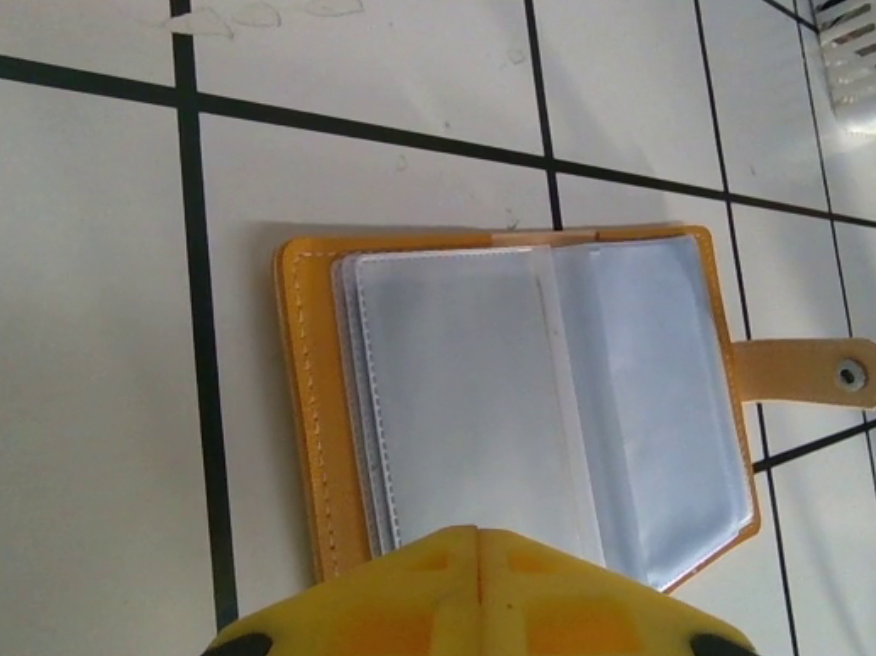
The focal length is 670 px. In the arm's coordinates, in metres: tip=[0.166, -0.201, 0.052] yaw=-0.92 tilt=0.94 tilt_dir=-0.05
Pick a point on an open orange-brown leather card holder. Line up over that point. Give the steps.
Open orange-brown leather card holder: pixel (532, 402)
Going straight down, the gripper lands at: (329, 539)
Gap right in the image ≈ 0.050 m
Gap up in the image ≈ 0.027 m
Image right, in the arm's axes = (cos(yaw), sin(yaw)) = (cos(-0.92), sin(-0.92)) = (0.606, -0.796)
Image up, in the arm's axes = (-sin(yaw), cos(yaw)) = (0.796, 0.606)
Move = gap right × image right + gap up × image up = 0.050 × (0.606, -0.796) + 0.027 × (0.796, 0.606) = (0.052, -0.023) m
New position = tip + move = (0.166, -0.201) + (0.052, -0.023) = (0.218, -0.224) m
Length of the move = √(0.052² + (-0.023)²) = 0.057 m
Lined up before moving (within 0.02 m)? 0.057 ≥ 0.02, so no
